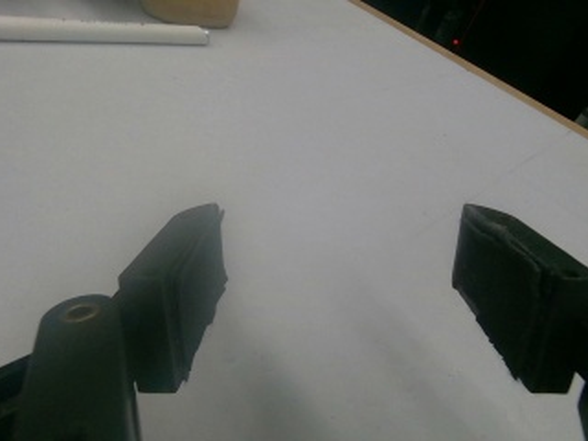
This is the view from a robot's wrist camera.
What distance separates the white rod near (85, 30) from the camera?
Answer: About 25.5 cm
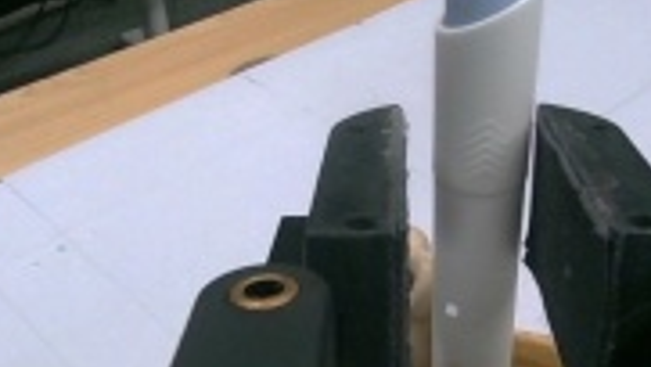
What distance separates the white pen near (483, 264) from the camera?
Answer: About 10.7 cm
